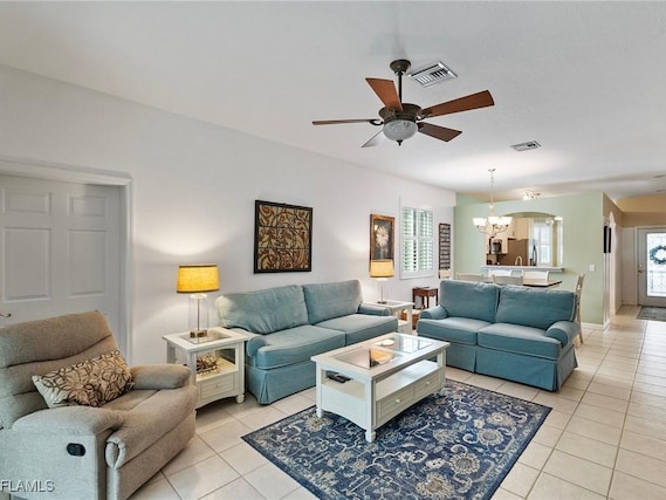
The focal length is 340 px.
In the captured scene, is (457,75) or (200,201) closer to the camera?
(457,75)

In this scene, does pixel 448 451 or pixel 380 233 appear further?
pixel 380 233

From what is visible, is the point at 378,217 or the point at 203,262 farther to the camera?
the point at 378,217

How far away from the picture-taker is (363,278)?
219 inches

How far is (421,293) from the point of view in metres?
6.46

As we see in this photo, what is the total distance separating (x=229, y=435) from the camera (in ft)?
8.81

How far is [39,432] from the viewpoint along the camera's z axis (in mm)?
1896

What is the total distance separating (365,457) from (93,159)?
10.7 feet

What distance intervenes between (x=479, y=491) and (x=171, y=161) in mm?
3738

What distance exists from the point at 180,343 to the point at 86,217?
1419 millimetres

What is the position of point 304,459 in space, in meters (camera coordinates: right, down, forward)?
(-0.19, 1.43, 2.33)

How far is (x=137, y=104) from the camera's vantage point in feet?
10.8

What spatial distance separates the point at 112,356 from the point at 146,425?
693mm

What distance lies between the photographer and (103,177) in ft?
10.1

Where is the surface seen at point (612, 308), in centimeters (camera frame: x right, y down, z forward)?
(644, 135, 754)

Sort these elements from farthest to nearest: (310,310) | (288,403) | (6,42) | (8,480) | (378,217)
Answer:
(378,217) → (310,310) → (288,403) → (6,42) → (8,480)

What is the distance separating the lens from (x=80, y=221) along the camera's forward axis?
3.11 m

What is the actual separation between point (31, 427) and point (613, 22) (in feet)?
13.2

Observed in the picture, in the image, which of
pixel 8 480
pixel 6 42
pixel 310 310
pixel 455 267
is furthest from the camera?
pixel 455 267

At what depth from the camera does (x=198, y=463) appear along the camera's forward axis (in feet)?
7.67

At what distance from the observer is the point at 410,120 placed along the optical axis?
2.37 metres

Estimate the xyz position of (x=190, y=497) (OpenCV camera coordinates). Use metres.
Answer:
(-0.83, 1.44, 2.02)

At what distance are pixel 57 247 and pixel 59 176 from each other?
1.96ft
